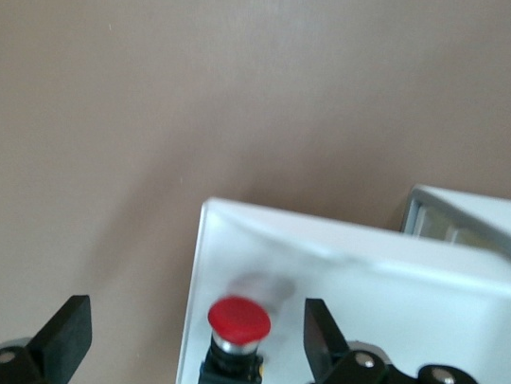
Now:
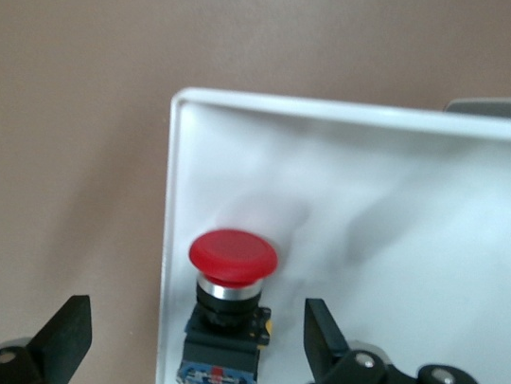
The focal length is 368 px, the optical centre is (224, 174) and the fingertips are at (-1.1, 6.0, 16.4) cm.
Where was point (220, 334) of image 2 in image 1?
[226, 376]
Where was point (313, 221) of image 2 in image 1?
[298, 296]
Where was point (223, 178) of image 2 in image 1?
[235, 262]
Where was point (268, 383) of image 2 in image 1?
out of view
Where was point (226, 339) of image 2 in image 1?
[230, 380]
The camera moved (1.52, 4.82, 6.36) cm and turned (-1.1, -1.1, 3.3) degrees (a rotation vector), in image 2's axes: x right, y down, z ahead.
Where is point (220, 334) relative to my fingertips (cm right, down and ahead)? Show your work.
In image 1: (226, 376)
Lens distortion: small
Corrected for the turn = (226, 376) rotated by (1.1, 1.1, -3.3) degrees = (244, 366)
Disparity in y = 366 - 334 = 32 px
Pixels from centre = 366 - 174 = 192 px
Depth = (focal length * move down - pixels from centre * move ahead) / disparity = (368 * 4.82 - 192 * 6.36) / 32 = (1773.76 - 1221.12) / 32 = 552.64 / 32 = 17.3 cm
Right of the camera = (x - centre x) * depth / focal length = (220 - 224) * 17.3 / 368 = -0.2 cm
Down from the camera = (y - centre y) * depth / focal length = (334 - 174) * 17.3 / 368 = 7.5 cm
From the fingertips = (right, down, depth) - fingertips = (-0.2, 7.5, 17.3) - (-1.1, 6.0, 16.4) = (0.9, 1.5, 0.9) cm
Between the fingers? maybe
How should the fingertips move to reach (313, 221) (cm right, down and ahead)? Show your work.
In image 1: (298, 296)
Lens distortion: small
Corrected for the turn = (298, 296) rotated by (1.1, 1.1, -3.3) degrees = (312, 284)
Disparity in y = 284 - 221 = 63 px
Pixels from centre = 284 - 174 = 110 px
Depth = (focal length * move down - pixels from centre * move ahead) / disparity = (368 * 4.82 - 110 * 6.36) / 63 = (1773.76 - 699.6) / 63 = 1074.16 / 63 = 17.1 cm
Right of the camera = (x - centre x) * depth / focal length = (313 - 224) * 17.1 / 368 = 4.1 cm
Down from the camera = (y - centre y) * depth / focal length = (221 - 174) * 17.1 / 368 = 2.2 cm
From the fingertips = (right, down, depth) - fingertips = (4.1, 2.2, 17.1) - (-1.1, 6.0, 16.4) = (5.2, -3.8, 0.7) cm
Between the fingers? no
